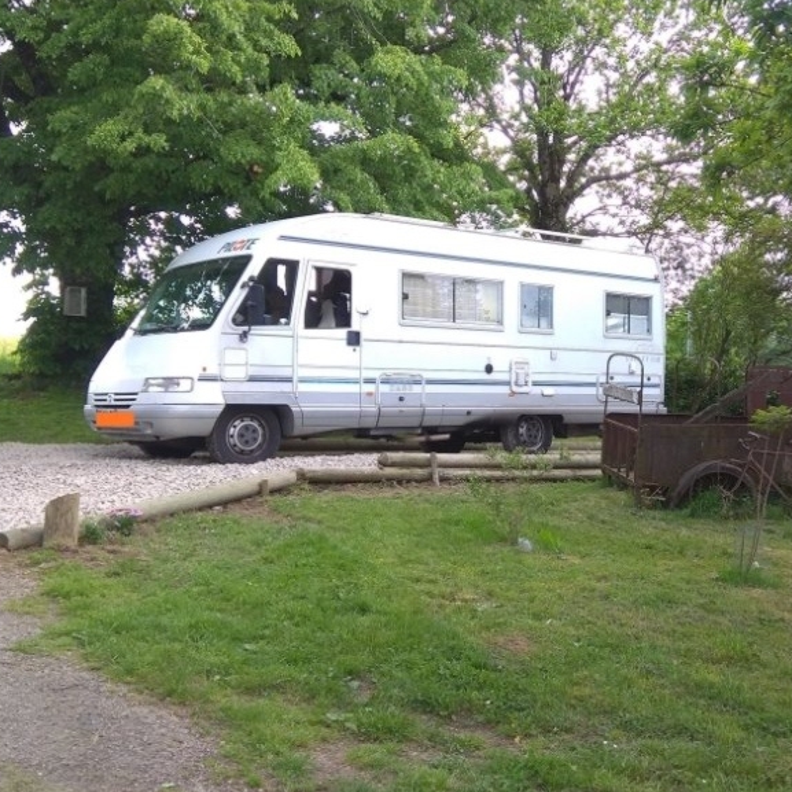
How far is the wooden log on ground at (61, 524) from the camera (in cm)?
804.7
